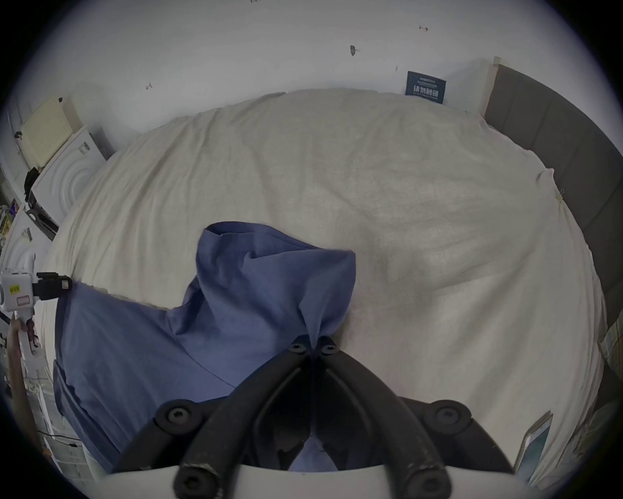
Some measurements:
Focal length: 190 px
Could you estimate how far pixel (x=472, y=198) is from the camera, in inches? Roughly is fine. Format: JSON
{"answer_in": 8}
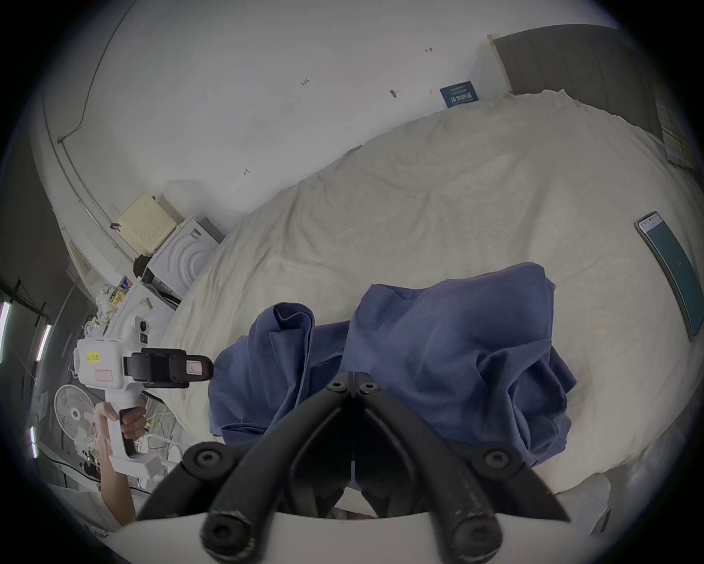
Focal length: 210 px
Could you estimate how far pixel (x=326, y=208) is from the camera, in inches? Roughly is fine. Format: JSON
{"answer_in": 19}
